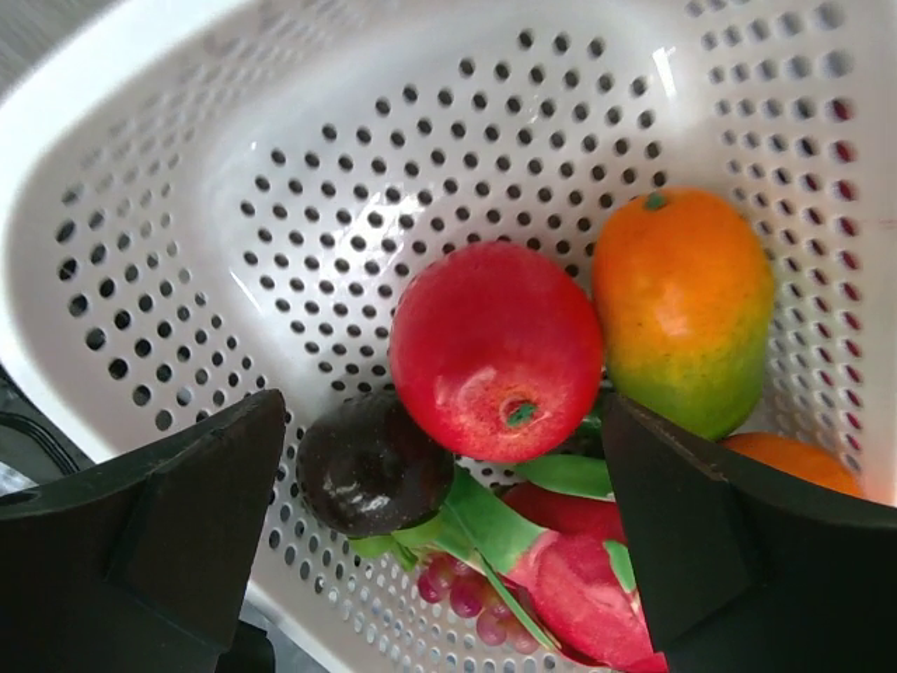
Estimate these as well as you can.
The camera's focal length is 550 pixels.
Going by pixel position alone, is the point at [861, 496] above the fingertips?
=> No.
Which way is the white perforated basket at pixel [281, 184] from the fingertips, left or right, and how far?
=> 61 mm to the left.
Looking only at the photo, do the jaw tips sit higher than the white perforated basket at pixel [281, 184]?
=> No.
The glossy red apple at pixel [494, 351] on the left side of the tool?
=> No.
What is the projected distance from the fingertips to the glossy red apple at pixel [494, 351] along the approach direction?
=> 23 mm.
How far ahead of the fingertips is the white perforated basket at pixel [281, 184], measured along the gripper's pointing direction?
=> 92 mm.
